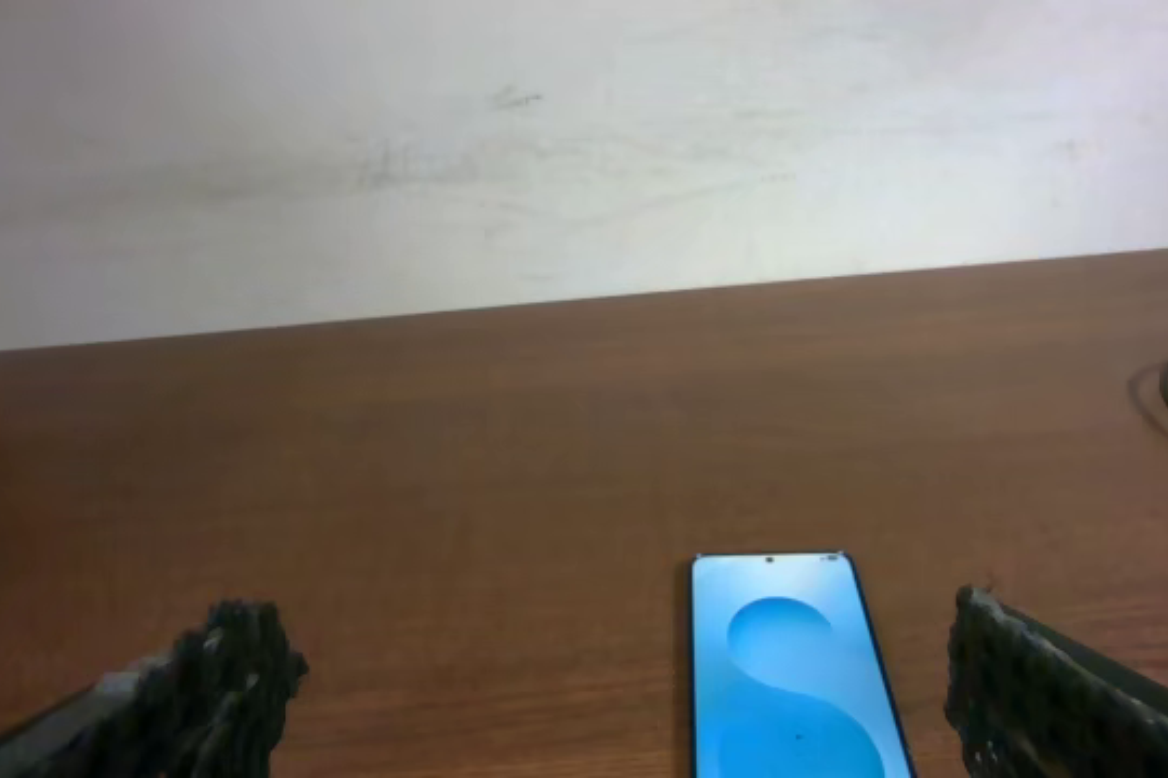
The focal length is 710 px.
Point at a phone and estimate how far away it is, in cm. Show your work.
Location: (792, 692)
Edge pixels: (692, 667), (880, 664)
Apparent span = √((880 - 692)² + (667 - 664)²) = 188 px
Real span ≈ 7.4 cm
Distance = focal length × real span / apparent span = 710 × 7.4 / 188 = 27.9 cm
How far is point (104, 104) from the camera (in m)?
0.52
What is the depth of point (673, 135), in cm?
55.5
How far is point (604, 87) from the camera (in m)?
0.53
